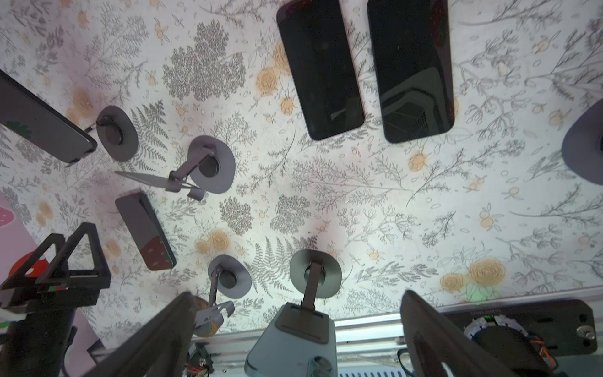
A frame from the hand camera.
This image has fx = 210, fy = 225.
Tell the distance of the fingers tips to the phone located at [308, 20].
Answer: The phone located at [308, 20] is 10.4 inches away.
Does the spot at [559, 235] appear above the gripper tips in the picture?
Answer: Yes.
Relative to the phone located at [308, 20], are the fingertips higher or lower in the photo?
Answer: The fingertips are lower in the photo.
